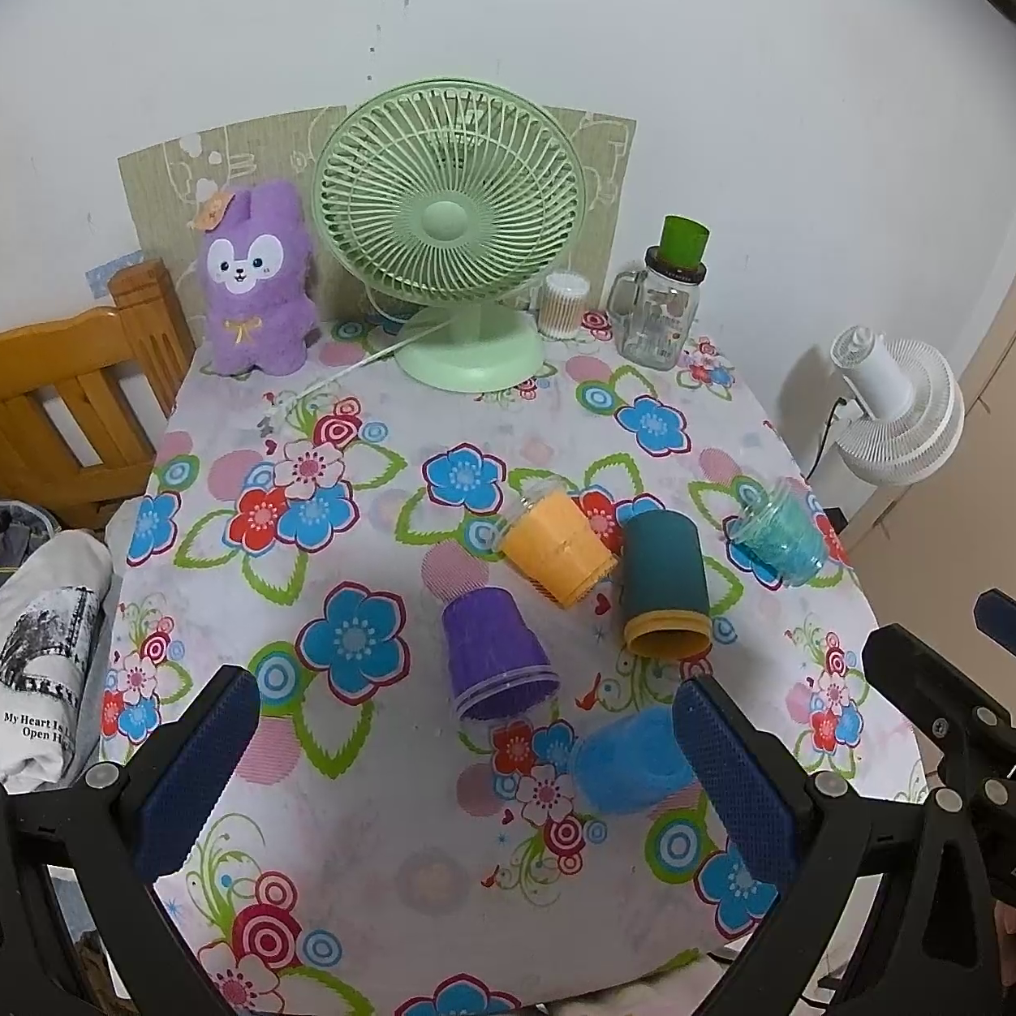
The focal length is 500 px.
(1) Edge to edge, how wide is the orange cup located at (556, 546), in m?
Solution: 0.073 m
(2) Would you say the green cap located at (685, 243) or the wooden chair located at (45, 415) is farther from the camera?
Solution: the wooden chair
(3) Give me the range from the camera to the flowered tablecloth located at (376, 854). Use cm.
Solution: 27.4 cm
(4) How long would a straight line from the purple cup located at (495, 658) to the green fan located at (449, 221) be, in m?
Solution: 0.310 m
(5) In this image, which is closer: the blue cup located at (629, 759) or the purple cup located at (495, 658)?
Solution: the blue cup
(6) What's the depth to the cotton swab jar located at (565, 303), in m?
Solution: 0.547 m
